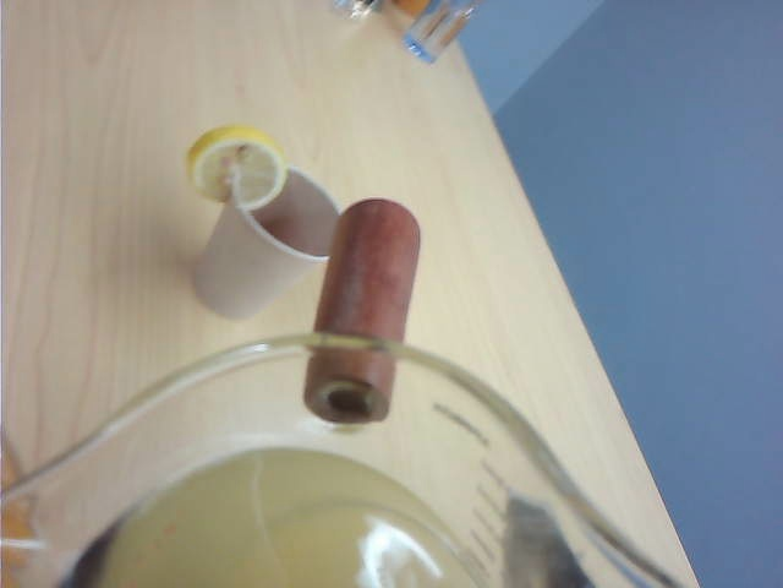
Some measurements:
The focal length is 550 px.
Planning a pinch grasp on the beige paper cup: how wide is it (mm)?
63 millimetres

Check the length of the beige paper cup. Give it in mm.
108 millimetres

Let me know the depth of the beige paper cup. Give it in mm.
323 millimetres

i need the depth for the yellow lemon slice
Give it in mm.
319 millimetres

